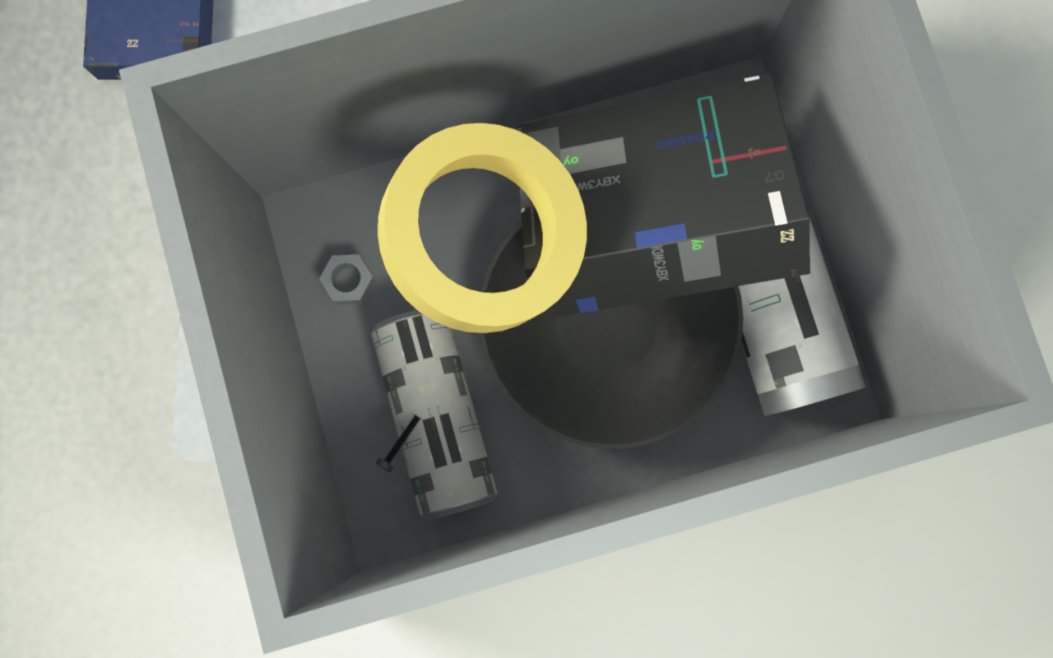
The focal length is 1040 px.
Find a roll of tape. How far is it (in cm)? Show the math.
Position in the image: (514, 164)
Edge pixels: (395, 171), (569, 287)
Apparent size = √((569 - 395)² + (287 - 171)²) = 209 px
Real size ≈ 11.0 cm
Depth = focal length · real size / apparent size = 1040 · 11.0 / 209 = 54.7 cm
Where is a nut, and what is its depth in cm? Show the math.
Position in the image: (336, 268)
Edge pixels: (332, 255), (362, 303)
Apparent size = √((362 - 332)² + (303 - 255)²) = 57 px
Real size ≈ 3.9 cm
Depth = focal length · real size / apparent size = 1040 · 3.9 / 57 = 71.2 cm
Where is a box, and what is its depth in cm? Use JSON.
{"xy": [677, 196], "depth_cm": 59.5}
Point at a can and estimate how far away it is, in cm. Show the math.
Position in the image: (442, 410)
Edge pixels: (405, 312), (460, 511)
Apparent size = √((460 - 405)² + (511 - 312)²) = 206 px
Real size ≈ 13.3 cm
Depth = focal length · real size / apparent size = 1040 · 13.3 / 206 = 67.1 cm
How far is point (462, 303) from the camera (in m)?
0.543
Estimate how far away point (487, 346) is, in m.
0.674
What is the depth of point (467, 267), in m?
0.735
